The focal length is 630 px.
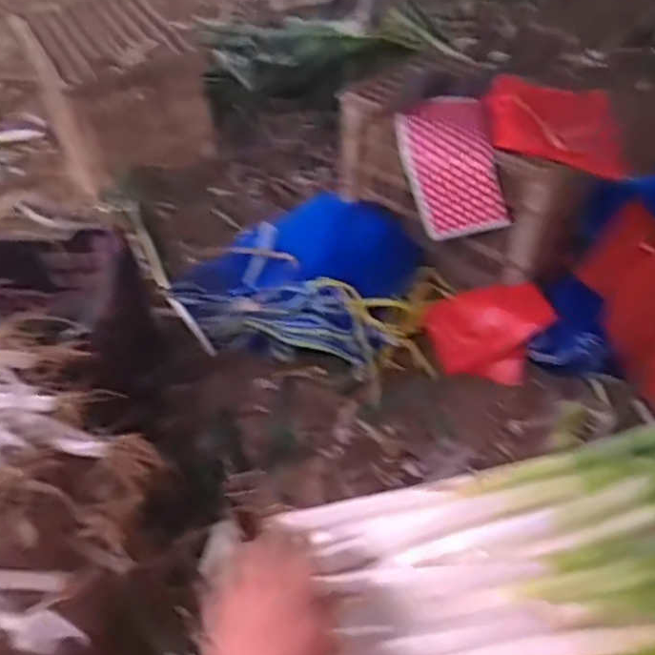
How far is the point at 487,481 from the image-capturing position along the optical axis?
0.658 m

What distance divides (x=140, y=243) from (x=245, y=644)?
3.569 feet

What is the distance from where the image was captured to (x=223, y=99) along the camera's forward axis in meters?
1.954

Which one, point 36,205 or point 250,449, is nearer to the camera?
point 250,449

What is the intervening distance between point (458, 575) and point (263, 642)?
0.713ft

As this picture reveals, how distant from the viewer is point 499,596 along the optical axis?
58.3 cm

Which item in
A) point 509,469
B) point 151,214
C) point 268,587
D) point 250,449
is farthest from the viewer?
point 151,214

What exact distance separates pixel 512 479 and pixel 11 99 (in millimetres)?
2032

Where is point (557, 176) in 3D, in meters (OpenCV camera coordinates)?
(0.384, -0.251, 1.039)

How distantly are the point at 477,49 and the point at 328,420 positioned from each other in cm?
191.7

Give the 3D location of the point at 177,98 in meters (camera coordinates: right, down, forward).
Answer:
(-0.347, -0.531, 1.458)

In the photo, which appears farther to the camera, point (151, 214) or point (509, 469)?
point (151, 214)

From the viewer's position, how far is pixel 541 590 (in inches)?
22.78

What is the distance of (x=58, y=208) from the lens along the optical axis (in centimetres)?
155.0

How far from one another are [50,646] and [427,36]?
207.3 centimetres

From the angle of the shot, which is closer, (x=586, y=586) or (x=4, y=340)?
(x=586, y=586)

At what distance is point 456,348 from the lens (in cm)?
127.7

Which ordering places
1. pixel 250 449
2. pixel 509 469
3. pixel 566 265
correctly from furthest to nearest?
pixel 566 265 → pixel 250 449 → pixel 509 469

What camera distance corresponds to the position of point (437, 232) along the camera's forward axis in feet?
4.104

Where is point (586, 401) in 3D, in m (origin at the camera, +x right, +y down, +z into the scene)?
(0.462, 0.132, 1.109)

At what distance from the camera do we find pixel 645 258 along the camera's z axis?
122.0 centimetres

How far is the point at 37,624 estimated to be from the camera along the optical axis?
0.625 meters

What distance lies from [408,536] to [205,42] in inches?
76.46
